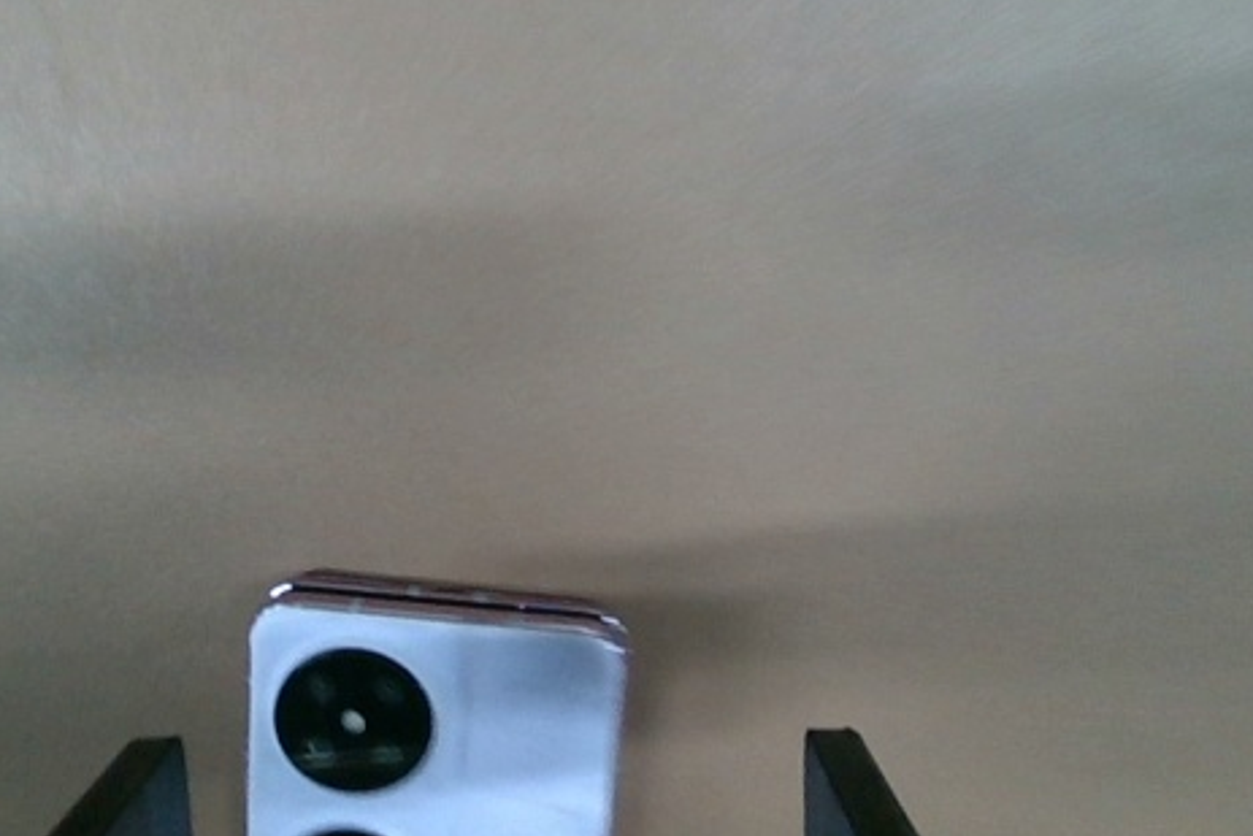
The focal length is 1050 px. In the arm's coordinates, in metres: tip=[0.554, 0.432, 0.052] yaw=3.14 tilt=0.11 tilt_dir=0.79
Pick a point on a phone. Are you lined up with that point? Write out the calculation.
Phone: pixel (431, 718)
Going straight down, the gripper lands at: (523, 640)
Offset right in the picture ≈ -0.018 m
Offset up in the picture ≈ -0.016 m
Picture right, in the arm's axes = (cos(yaw), sin(yaw)) = (cos(3.14), sin(3.14)) = (-1.000, 0.002)
Picture up, in the arm's axes = (-sin(yaw), cos(yaw)) = (-0.002, -1.000)
Move = offset right × picture right + offset up × picture up = -0.018 × (-1.000, 0.002) + (-0.016) × (-0.002, -1.000) = (0.018, 0.016) m
Target = tip + move = (0.554, 0.432) + (0.018, 0.016) = (0.572, 0.448) m
Length of the move = √(0.018² + 0.016²) = 0.024 m
Lined up (within 0.02 m)? 0.024 ≥ 0.02, so no
